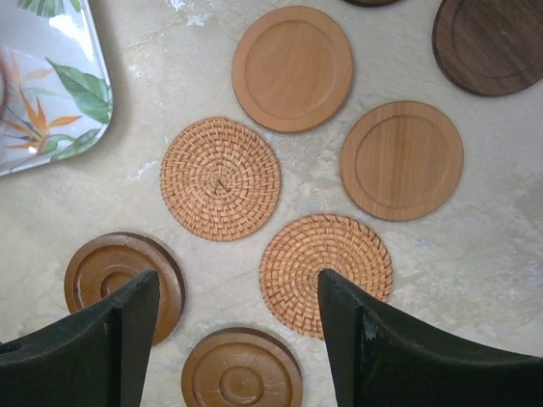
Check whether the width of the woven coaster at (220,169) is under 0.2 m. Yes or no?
Yes.
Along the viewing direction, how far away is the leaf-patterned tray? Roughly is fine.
0.31 m.
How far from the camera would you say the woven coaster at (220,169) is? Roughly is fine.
0.30 m.
